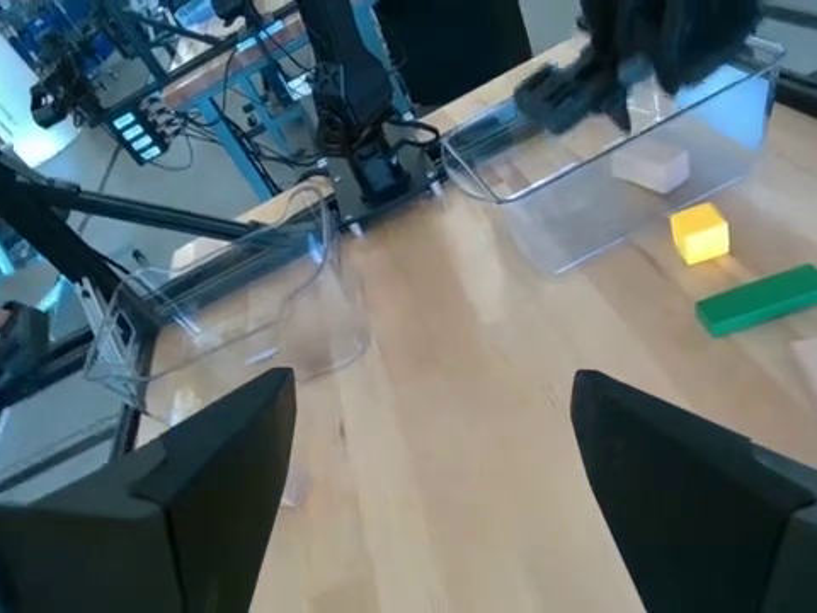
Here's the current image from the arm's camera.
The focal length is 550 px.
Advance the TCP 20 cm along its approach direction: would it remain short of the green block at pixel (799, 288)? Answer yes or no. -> Yes
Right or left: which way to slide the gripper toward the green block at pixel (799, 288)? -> right
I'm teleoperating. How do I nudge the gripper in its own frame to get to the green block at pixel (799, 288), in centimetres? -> right by 26.4 / down by 6.2 / forward by 24.0
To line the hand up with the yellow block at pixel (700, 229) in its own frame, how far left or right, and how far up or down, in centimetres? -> right by 22.9 / down by 3.7
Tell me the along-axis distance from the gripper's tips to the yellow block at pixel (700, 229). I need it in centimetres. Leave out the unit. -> 30.5
